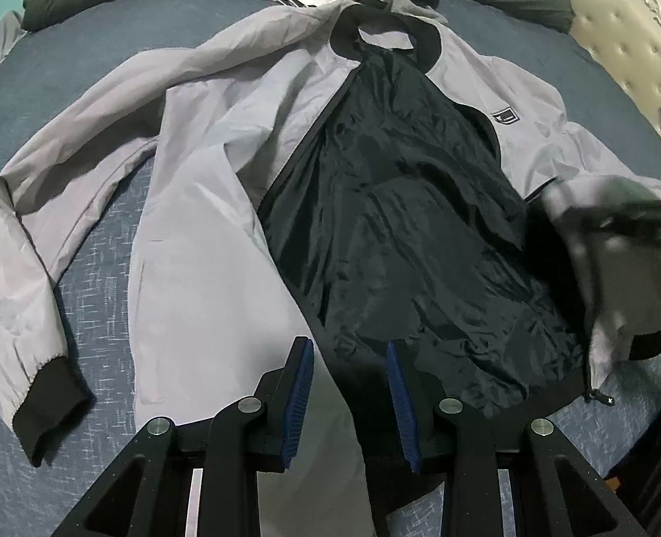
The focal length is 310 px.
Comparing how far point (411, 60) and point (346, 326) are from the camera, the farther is point (411, 60).
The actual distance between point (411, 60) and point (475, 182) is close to 24.5 centimetres.
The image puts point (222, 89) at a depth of 26.2 centimetres.
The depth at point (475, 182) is 28.1 centimetres.
